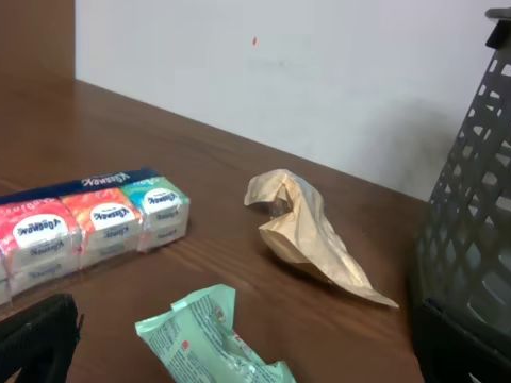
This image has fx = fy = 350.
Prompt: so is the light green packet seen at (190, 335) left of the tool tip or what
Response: Yes.

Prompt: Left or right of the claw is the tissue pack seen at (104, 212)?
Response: Going by the photo, left.

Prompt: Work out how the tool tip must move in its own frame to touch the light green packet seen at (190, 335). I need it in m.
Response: Move the gripper 0.037 meters to the left, 0.120 meters down and 0.098 meters forward.

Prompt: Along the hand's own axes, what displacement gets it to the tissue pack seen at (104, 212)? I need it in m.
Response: The hand-frame displacement from the fingertips to the tissue pack seen at (104, 212) is 0.120 meters to the left, 0.074 meters down and 0.188 meters forward.

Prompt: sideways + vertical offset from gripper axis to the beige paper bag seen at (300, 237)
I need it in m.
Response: The alignment correction needed for the beige paper bag seen at (300, 237) in the tool frame is 0.055 meters to the right and 0.119 meters down.

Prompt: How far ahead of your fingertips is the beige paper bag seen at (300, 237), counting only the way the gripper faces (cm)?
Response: Approximately 21.7 centimeters.

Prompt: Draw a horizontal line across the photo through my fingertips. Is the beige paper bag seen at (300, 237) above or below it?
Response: In the photo, the beige paper bag seen at (300, 237) is above the fingertips.

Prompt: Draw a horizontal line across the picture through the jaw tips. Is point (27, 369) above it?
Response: No.

